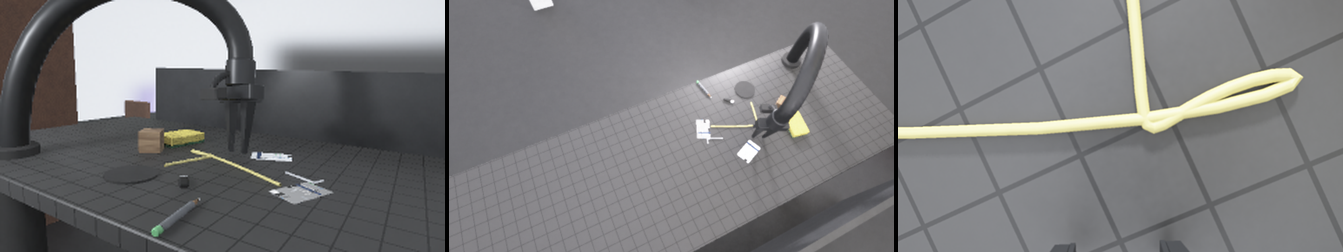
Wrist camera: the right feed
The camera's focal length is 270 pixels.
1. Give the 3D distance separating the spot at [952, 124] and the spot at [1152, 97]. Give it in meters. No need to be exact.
0.09
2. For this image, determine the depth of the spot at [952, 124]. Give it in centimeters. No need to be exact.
13
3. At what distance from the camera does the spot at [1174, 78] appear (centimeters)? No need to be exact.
12
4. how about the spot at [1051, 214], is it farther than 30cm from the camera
Nope.
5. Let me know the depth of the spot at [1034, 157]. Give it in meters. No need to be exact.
0.12
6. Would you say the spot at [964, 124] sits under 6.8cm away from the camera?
Nope.
